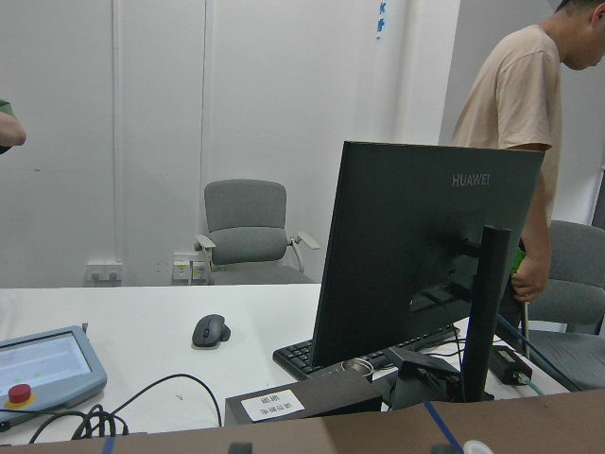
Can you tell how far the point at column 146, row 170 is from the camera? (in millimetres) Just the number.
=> 2268
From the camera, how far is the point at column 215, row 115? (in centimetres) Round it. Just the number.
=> 228
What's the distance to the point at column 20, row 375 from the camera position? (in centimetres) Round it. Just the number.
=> 71
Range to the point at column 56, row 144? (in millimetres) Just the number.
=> 2133
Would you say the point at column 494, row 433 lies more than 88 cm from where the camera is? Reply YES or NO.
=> NO
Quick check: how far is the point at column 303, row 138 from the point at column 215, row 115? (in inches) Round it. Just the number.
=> 19
